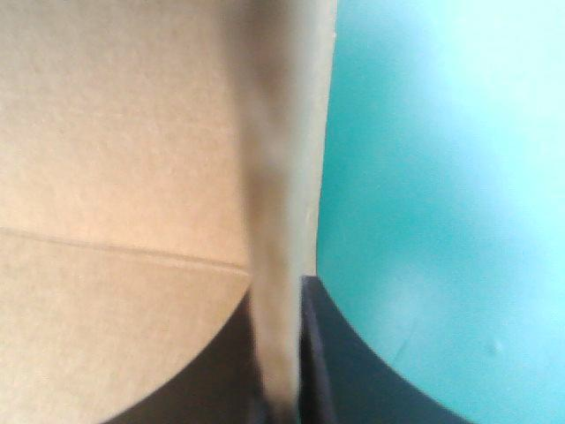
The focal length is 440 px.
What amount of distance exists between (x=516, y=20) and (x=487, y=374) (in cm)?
14.4

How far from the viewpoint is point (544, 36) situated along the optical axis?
6.48 inches

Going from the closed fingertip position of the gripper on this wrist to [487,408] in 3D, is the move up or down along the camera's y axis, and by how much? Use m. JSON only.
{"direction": "down", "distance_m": 0.061}

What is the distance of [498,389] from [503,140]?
0.105 meters

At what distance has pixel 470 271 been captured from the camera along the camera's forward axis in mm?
184

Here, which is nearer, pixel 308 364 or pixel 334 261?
pixel 308 364

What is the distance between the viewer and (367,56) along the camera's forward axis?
186 mm

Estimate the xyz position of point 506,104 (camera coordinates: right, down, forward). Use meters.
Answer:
(0.088, -0.034, 0.172)

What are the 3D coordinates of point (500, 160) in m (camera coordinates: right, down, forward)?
(0.087, -0.012, 0.175)

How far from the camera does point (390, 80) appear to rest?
185 mm

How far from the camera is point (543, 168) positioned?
0.171 metres

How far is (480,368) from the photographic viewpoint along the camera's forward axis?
0.187 m

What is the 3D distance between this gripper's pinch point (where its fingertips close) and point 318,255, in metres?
0.085

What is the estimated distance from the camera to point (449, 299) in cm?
18.9

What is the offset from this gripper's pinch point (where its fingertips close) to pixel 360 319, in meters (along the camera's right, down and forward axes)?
(0.035, 0.027, 0.080)

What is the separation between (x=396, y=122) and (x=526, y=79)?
5.0 centimetres

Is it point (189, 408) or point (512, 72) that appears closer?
point (189, 408)

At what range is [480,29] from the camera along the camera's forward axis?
17.1 cm

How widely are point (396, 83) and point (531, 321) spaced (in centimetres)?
11.2

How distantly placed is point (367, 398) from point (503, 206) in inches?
5.41

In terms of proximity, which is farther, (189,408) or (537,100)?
(537,100)

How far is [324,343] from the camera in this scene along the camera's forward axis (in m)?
0.084

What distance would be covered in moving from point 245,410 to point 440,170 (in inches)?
5.77

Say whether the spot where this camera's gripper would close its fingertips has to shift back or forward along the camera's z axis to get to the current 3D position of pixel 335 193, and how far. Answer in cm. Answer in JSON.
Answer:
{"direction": "forward", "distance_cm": 7.7}

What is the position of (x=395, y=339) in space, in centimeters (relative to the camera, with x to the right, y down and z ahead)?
(5.1, 6.7, 19.9)
